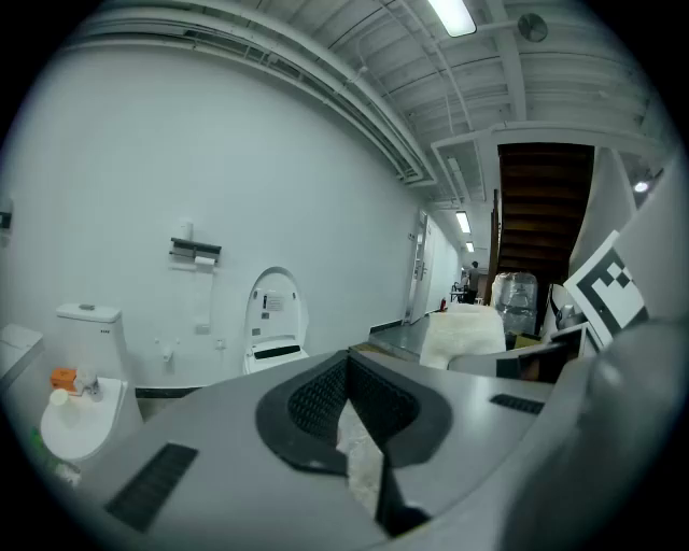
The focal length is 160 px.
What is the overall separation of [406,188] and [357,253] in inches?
60.66

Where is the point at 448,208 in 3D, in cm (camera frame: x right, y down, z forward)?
(205.6, -133.9, 278.7)

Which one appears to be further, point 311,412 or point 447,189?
point 447,189

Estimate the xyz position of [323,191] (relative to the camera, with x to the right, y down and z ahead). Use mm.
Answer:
(-188, -738, 1320)

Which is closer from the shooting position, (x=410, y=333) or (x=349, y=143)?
(x=349, y=143)

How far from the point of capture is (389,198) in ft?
6.54

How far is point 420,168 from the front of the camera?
1867 millimetres

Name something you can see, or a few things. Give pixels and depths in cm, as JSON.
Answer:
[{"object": "lid", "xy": [273, 310], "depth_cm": 96.0}]

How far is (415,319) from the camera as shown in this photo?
9.091 ft

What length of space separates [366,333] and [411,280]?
127.8cm

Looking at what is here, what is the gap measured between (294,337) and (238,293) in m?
0.48

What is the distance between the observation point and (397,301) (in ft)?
7.75

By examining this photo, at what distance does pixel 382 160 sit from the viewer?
6.074ft

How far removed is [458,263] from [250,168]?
504.1cm

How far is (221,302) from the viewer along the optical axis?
88.4cm

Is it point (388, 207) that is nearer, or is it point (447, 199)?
point (388, 207)

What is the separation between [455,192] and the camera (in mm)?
2167

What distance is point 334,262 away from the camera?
1.48 m
